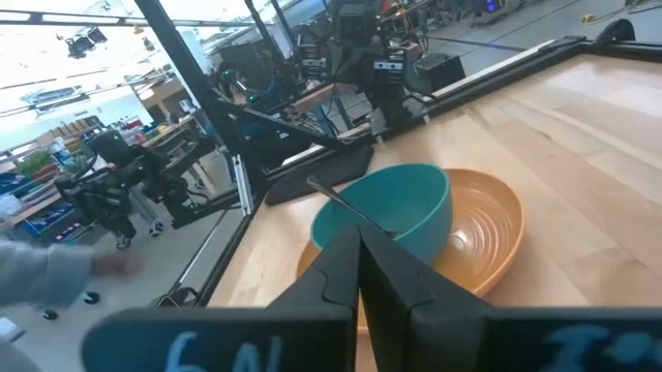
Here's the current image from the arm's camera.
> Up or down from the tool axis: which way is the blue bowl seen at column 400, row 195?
down
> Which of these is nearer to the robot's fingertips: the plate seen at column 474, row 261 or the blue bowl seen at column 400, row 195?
plate
